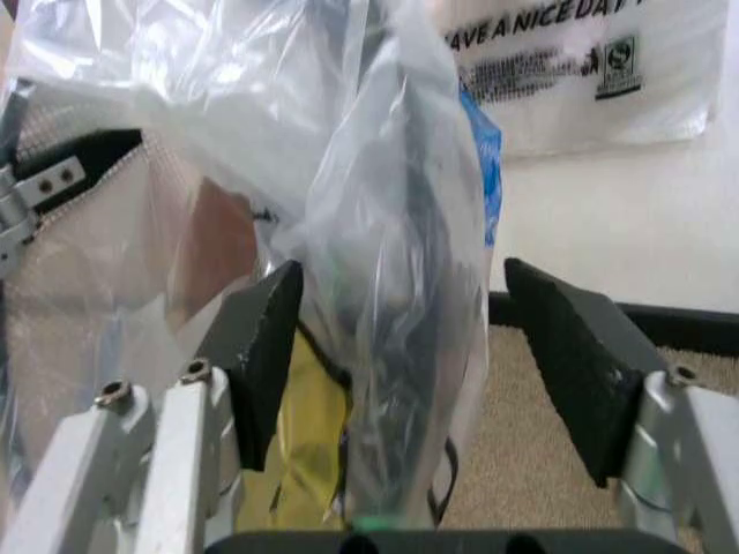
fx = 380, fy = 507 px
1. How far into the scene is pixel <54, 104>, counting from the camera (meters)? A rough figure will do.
0.18 m
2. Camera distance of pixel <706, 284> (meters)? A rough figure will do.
0.43 m
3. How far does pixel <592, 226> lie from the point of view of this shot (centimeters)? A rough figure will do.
46 cm
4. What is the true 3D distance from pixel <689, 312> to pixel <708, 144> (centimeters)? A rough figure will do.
17 cm
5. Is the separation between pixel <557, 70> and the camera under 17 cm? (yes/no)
no
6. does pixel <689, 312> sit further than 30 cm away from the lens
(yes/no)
yes
